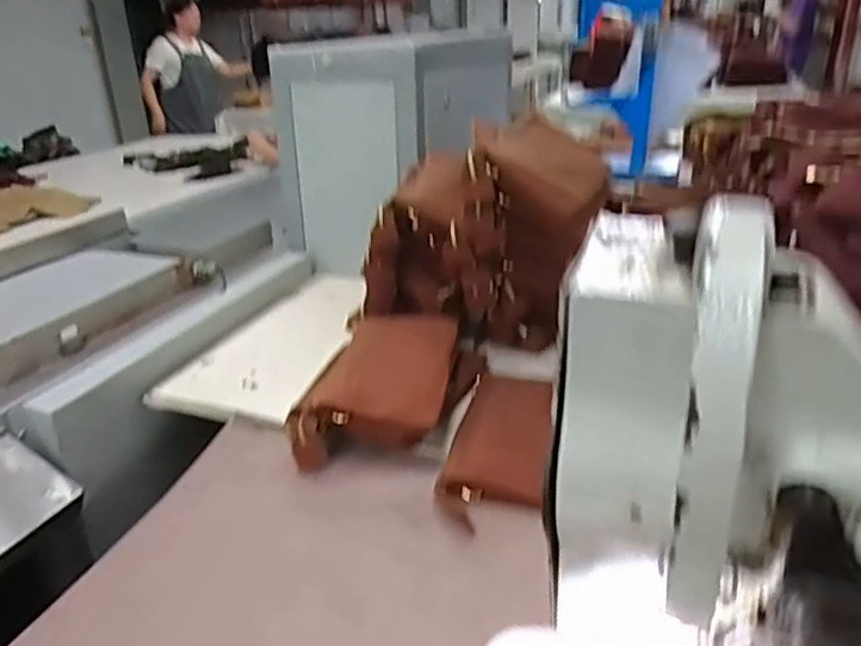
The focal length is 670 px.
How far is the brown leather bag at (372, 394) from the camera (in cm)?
83.9
